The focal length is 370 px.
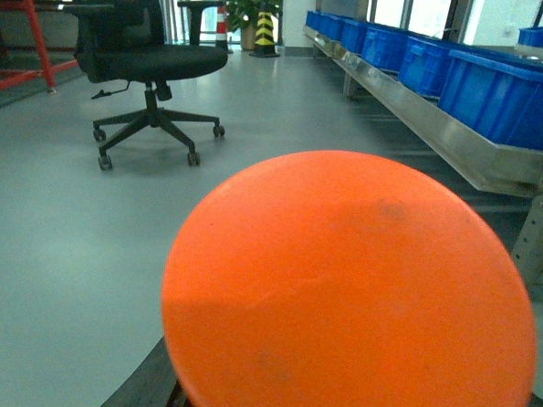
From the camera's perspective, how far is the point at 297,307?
6.7 cm

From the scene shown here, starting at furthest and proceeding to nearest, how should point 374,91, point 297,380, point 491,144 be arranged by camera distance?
point 374,91 → point 491,144 → point 297,380

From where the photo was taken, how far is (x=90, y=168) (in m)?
1.54

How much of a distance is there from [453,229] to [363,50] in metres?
1.97

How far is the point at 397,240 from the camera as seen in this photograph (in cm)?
7.3

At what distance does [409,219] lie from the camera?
76 mm

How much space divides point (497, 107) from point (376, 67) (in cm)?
88.8

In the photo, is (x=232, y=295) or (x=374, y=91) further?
(x=374, y=91)

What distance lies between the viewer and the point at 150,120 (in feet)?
5.52

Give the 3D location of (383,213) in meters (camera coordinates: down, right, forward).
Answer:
(0.002, 0.024, 0.077)

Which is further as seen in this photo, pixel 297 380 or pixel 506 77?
pixel 506 77

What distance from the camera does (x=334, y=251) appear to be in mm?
73

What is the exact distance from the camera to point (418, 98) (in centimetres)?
115.7

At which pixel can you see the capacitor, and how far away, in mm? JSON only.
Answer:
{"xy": [350, 293], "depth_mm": 67}

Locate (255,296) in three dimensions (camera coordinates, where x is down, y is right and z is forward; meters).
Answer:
(0.017, -0.003, 0.068)

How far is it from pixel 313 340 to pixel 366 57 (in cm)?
190.9

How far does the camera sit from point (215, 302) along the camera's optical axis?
68 millimetres
